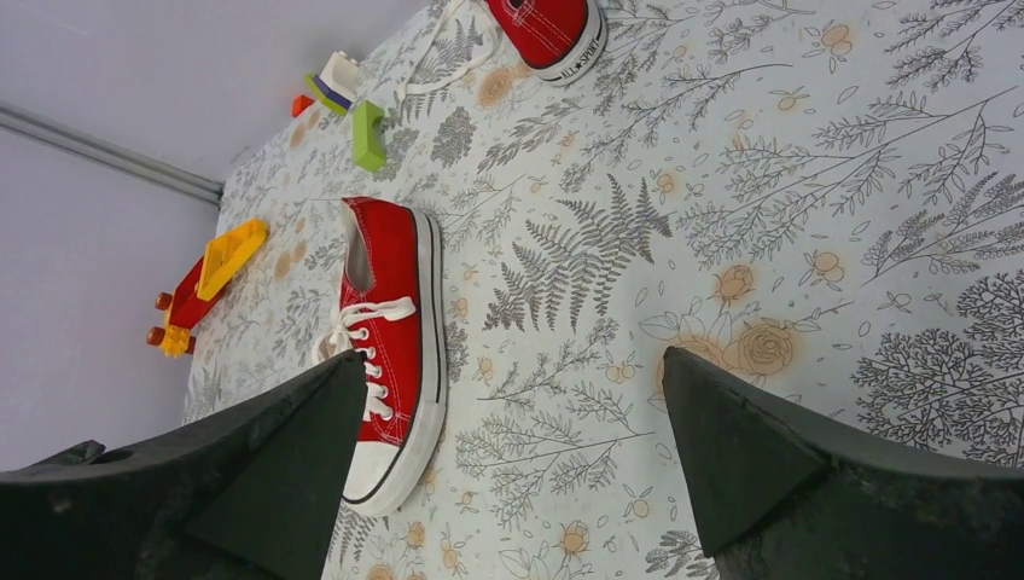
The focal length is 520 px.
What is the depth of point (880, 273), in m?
0.24
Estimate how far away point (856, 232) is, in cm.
25.4
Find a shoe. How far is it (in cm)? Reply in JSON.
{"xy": [385, 319], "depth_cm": 39.3}
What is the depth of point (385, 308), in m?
0.38
